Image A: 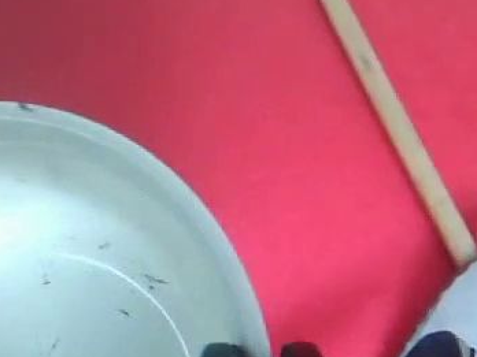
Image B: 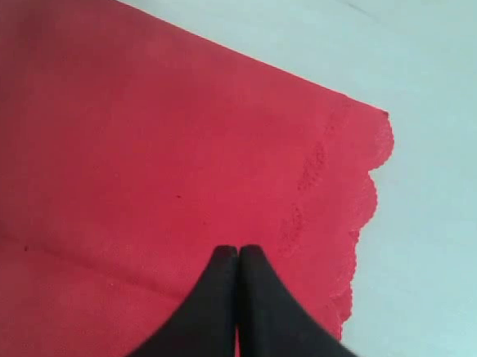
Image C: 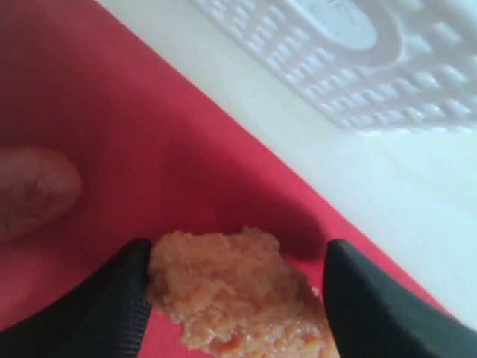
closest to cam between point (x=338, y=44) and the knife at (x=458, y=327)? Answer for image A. It looks like the knife at (x=458, y=327) is nearer.
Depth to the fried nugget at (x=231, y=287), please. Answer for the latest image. Looks like 10.6 cm.
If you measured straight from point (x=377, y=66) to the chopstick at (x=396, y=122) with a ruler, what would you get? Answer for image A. About 1.7 cm, straight-line.
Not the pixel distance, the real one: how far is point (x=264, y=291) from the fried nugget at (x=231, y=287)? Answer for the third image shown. Roughly 1.0 cm in a straight line.
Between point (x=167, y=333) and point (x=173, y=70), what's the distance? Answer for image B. Looks like 16.9 cm.
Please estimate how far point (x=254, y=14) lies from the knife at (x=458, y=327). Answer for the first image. Estimated: 10.2 cm.
